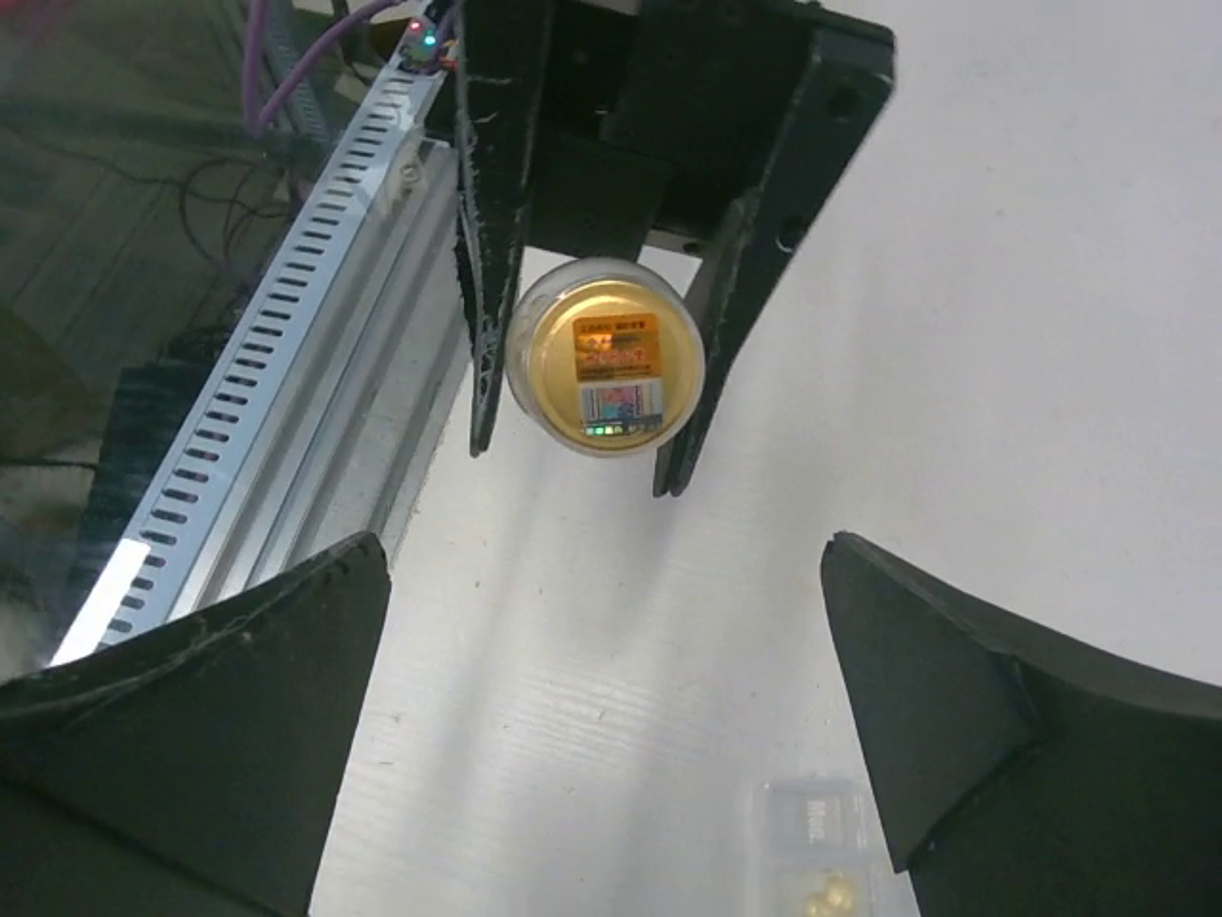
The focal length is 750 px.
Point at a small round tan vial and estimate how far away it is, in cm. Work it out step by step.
Position in the image: (604, 367)
Endpoints: (605, 258), (605, 455)
Size in pixels = 455 − 258 = 197 px
True size ≈ 4.3 cm
Depth = focal length × true size / size in pixels = 750 × 4.3 / 197 = 16.4 cm
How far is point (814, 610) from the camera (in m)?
0.341
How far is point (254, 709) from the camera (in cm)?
9.4
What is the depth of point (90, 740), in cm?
6.5
